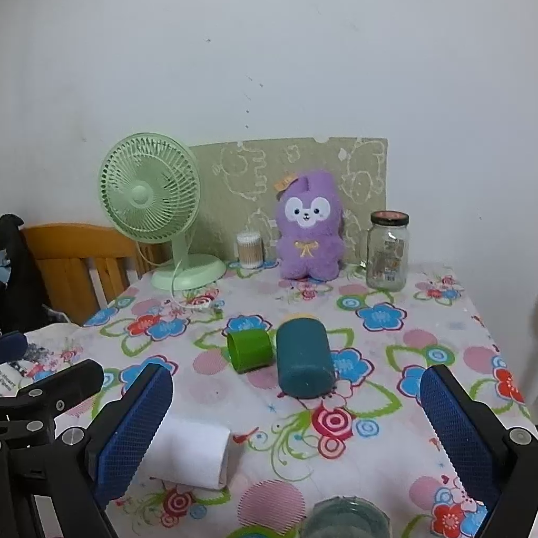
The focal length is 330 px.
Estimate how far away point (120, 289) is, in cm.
86.0
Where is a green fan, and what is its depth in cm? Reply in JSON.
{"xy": [149, 186], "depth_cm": 52.5}
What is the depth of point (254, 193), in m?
0.73
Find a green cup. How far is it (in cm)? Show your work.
Position in the image: (249, 348)
Opposite edges: (245, 329), (254, 368)
Span in pixels = sqrt((254 - 245)**2 + (368 - 329)**2) = 40 px
Real span ~ 5.2 cm
Depth = focal length * real span / span in pixels = 330 * 5.2 / 40 = 42.9 cm
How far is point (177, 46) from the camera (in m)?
0.59
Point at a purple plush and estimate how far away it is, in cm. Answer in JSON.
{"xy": [311, 248], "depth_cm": 63.9}
